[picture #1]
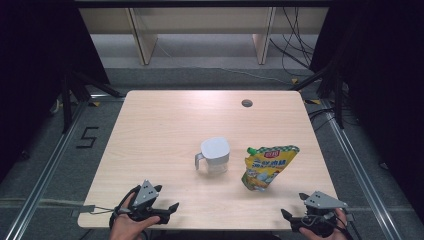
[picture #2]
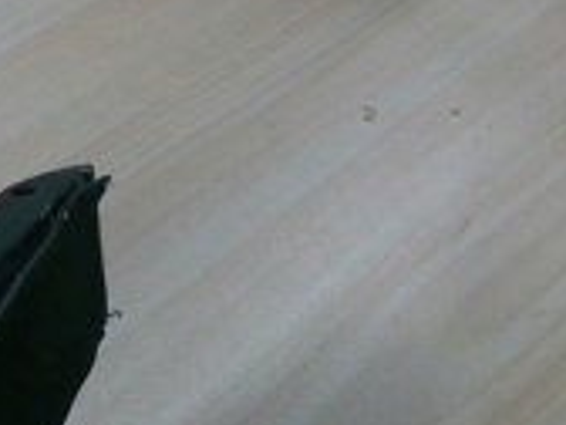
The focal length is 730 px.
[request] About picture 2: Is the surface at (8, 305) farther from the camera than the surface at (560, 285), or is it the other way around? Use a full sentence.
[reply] Of the surface at (8, 305) and the surface at (560, 285), the camera is farther from the surface at (560, 285).
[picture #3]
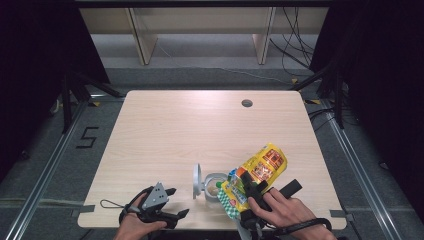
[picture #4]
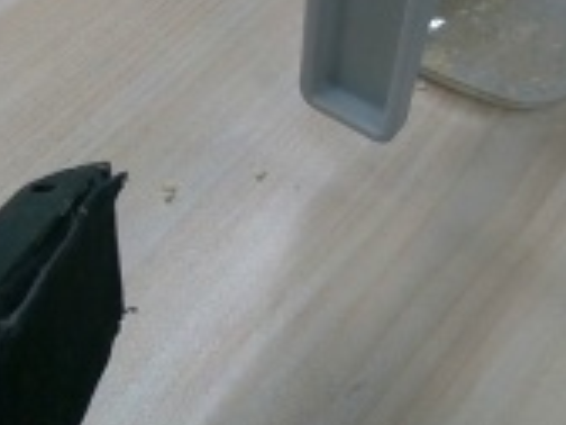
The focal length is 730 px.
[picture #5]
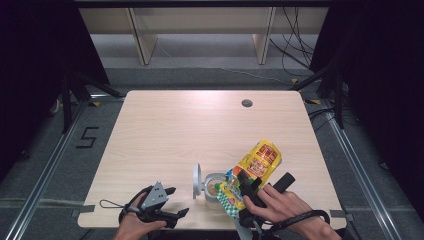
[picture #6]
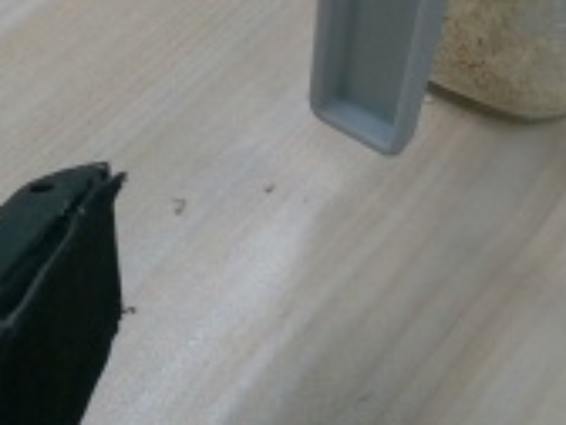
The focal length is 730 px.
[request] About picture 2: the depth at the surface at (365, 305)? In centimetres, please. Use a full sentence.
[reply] The surface at (365, 305) appears at a camera distance of 15.0 centimeters.
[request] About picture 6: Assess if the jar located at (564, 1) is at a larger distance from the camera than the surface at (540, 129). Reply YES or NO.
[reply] NO
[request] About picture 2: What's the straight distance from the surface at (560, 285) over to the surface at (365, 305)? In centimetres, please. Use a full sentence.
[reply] A straight line from the surface at (560, 285) to the surface at (365, 305) would be 4.1 centimeters long.
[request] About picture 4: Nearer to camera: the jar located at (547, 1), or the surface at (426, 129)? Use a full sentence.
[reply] Between the jar located at (547, 1) and the surface at (426, 129), the one closer to the camera is the jar located at (547, 1).
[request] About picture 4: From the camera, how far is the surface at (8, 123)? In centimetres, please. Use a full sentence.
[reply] The distance from the camera to the surface at (8, 123) is 17.7 centimeters.
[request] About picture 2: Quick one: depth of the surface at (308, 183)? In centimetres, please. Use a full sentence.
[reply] The surface at (308, 183) appears at a camera distance of 16.4 centimeters.
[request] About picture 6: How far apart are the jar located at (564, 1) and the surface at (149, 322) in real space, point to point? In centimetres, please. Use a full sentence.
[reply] Measured point to point, the jar located at (564, 1) and the surface at (149, 322) are 10.7 centimeters apart.
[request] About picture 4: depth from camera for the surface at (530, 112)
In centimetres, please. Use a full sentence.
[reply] From where the picture was taken, the surface at (530, 112) is about 17.7 centimeters away.
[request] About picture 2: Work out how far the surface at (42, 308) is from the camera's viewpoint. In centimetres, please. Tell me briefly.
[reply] The surface at (42, 308) sits 8.1 centimeters from the camera.
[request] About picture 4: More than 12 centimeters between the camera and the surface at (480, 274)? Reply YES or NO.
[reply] YES
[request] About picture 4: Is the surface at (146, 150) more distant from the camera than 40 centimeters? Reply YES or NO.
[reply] NO
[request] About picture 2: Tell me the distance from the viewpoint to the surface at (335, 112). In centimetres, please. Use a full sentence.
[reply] Seen from the camera, the surface at (335, 112) lies at a depth of 17.4 centimeters.
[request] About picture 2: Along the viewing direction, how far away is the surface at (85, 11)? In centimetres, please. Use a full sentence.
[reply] The surface at (85, 11) appears at a camera distance of 19.1 centimeters.
